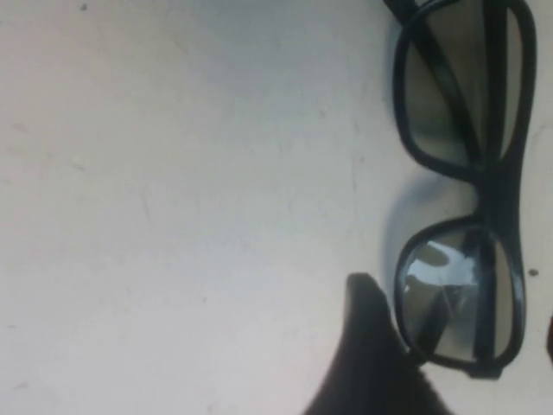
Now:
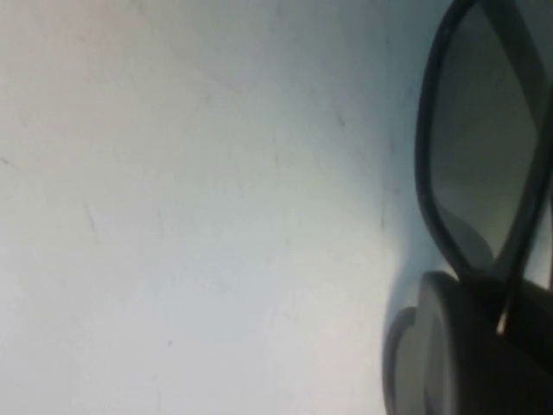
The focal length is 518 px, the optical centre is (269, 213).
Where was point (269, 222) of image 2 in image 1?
[280, 194]
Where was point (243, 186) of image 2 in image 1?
[260, 170]
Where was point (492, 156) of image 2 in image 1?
[419, 130]
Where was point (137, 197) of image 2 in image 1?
[186, 188]
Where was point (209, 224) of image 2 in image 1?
[238, 201]
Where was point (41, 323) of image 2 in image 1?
[114, 297]
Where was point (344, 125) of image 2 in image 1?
[324, 121]
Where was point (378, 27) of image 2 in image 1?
[338, 56]
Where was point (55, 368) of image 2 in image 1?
[126, 333]
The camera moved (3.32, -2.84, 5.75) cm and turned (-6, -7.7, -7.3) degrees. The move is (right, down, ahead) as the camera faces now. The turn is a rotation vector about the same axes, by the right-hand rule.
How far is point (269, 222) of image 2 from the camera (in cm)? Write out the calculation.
Same point in image 1: (280, 194)
Lens distortion: small
With the camera's turn undone = (280, 194) rotated by (6, 7.7, 7.3) degrees = (356, 145)
Parallax in x = 356 - 269 = 87 px
Pixels from centre = 356 - 269 = 87 px
Depth = (focal length * move right - pixels from centre * move ahead) / parallax = (518 * 3.32 - 87 * 5.75) / 87 = (1719.76 - 500.25) / 87 = 1219.51 / 87 = 14.0 cm
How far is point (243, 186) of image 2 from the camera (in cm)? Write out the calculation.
Same point in image 1: (260, 170)
Lens distortion: small
With the camera's turn undone = (260, 170) rotated by (6, 7.7, 7.3) degrees = (339, 118)
Parallax in x = 339 - 243 = 96 px
Pixels from centre = 339 - 269 = 70 px
Depth = (focal length * move right - pixels from centre * move ahead) / parallax = (518 * 3.32 - 70 * 5.75) / 96 = (1719.76 - 402.5) / 96 = 1317.26 / 96 = 13.7 cm
